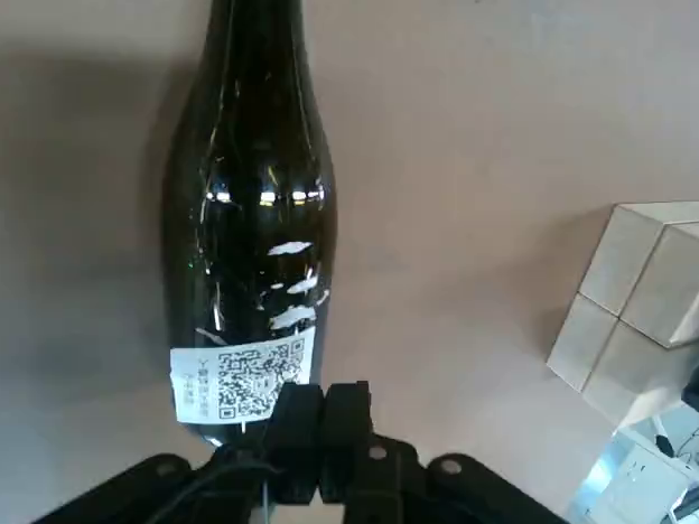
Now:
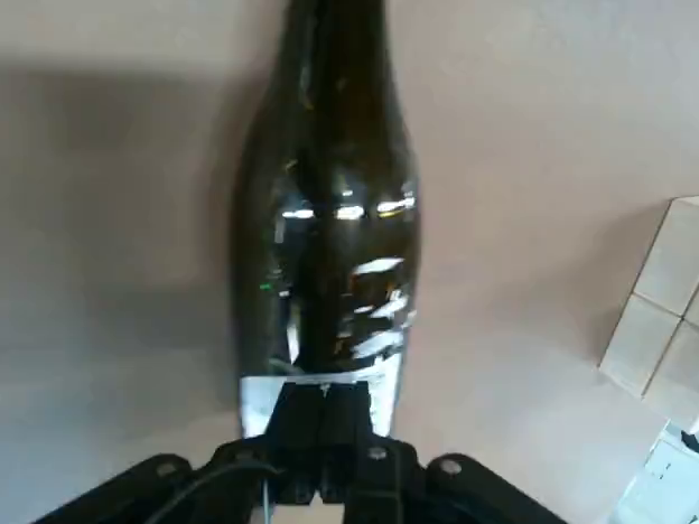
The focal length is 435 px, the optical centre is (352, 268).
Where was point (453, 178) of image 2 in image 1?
[386, 175]
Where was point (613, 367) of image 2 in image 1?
[558, 363]
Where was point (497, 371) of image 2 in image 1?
[441, 361]
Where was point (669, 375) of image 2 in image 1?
[608, 373]
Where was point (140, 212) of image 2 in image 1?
[79, 193]
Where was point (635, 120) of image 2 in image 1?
[572, 128]
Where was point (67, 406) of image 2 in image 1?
[11, 369]
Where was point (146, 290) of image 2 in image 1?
[86, 265]
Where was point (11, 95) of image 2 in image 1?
out of view
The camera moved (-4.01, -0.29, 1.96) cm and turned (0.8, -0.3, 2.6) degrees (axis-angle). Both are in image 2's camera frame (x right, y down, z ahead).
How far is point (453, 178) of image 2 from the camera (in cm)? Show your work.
Same point in image 1: (386, 175)
Lens distortion: small
Without the rotation = (386, 175) rotated by (-0.8, 0.3, -2.6) degrees = (384, 180)
Shift in x = 384 − 453 = -69 px
Pixels from centre = 384 − 352 = 32 px
Depth = (focal length × move right − pixels from centre × move ahead) / shift = (435 × (-4.01) − 32 × 1.96) / (-69) = (-1744.35 − 62.72) / (-69) = -1807.07 / (-69) = 26.2 cm
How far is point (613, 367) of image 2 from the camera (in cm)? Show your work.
Same point in image 1: (558, 363)
Lens distortion: small
Without the rotation = (558, 363) rotated by (-0.8, 0.3, -2.6) degrees = (566, 360)
Shift in x = 566 − 613 = -47 px
Pixels from centre = 566 − 352 = 214 px
Depth = (focal length × move right − pixels from centre × move ahead) / shift = (435 × (-4.01) − 214 × 1.96) / (-47) = (-1744.35 − 419.44) / (-47) = -2163.79 / (-47) = 46.0 cm
